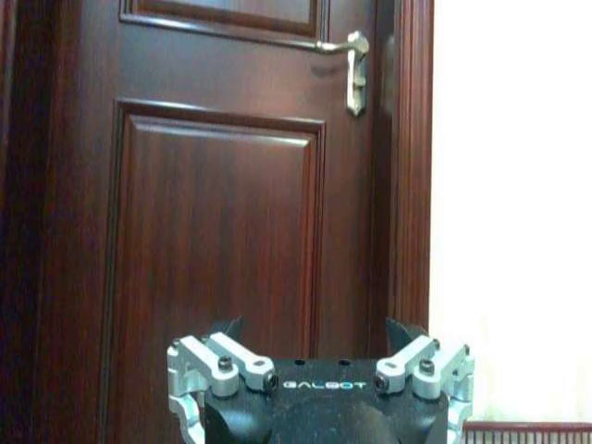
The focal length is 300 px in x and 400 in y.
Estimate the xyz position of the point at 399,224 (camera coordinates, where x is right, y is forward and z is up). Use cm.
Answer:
(18.8, 58.2, 0.0)

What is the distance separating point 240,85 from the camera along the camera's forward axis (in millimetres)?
652

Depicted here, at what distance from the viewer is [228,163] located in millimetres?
643

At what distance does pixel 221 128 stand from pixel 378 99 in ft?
1.140

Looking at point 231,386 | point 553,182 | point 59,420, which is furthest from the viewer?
point 553,182

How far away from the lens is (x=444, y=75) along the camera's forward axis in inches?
24.27

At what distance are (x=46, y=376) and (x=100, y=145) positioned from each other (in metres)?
0.351

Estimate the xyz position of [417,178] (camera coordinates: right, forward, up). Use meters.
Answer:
(0.222, 0.578, 0.065)

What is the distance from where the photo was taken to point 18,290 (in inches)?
20.75

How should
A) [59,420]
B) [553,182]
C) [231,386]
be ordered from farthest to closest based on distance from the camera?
[553,182] > [59,420] > [231,386]

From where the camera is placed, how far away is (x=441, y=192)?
1.978 feet

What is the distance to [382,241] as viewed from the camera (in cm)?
62.0

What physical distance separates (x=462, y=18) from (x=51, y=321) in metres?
0.947

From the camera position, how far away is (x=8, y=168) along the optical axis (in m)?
0.499

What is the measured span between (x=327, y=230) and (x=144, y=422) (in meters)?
0.478

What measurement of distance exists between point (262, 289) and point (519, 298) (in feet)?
1.742

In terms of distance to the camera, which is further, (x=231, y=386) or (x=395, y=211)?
(x=395, y=211)

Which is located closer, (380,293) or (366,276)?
(380,293)

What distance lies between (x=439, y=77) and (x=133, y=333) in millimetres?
734

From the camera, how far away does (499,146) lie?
2.055 ft

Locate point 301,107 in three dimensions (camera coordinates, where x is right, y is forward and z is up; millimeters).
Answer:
(-1, 670, 195)

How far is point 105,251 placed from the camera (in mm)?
599
